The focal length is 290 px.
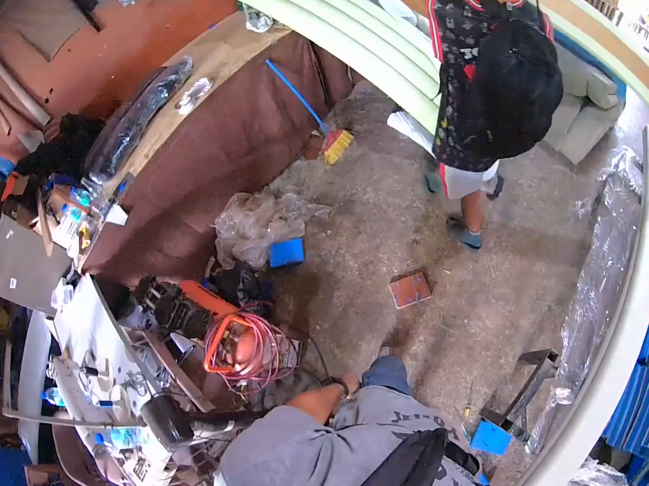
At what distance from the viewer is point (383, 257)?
5.244 feet

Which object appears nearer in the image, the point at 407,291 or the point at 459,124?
the point at 459,124

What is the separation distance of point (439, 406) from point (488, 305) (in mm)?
589

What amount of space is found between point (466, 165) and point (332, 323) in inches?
40.59

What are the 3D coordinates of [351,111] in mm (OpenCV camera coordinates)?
(196, -1057, 2129)

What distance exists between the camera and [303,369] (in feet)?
4.489

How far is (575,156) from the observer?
4.702ft

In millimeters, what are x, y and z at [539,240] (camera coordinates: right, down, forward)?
(1272, -38, 1367)

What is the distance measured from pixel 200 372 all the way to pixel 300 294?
2.648ft

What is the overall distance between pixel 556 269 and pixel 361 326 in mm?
1206

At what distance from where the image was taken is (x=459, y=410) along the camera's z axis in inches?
44.80

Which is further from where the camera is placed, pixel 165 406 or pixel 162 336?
pixel 162 336

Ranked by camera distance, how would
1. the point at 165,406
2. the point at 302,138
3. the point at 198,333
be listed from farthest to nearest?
the point at 302,138 → the point at 198,333 → the point at 165,406

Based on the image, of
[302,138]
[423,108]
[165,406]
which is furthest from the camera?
[302,138]

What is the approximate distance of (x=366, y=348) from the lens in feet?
4.564

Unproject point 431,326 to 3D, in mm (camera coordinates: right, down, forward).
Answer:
(549, 429, 1366)

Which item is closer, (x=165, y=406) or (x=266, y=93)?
(x=165, y=406)

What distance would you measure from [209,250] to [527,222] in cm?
201.8

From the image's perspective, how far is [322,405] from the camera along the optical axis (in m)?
0.495

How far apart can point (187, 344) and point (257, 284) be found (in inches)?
24.23

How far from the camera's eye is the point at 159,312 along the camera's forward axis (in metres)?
1.065

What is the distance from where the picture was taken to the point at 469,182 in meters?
1.151

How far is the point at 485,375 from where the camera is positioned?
118.2 centimetres
